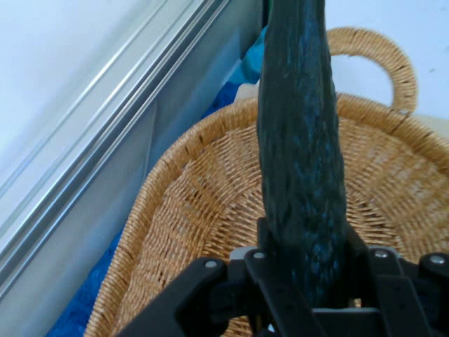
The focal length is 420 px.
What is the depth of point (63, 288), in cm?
53.8
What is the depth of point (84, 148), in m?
0.459
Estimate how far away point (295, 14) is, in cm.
13.9
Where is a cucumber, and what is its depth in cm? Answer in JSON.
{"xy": [302, 140], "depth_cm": 14.2}
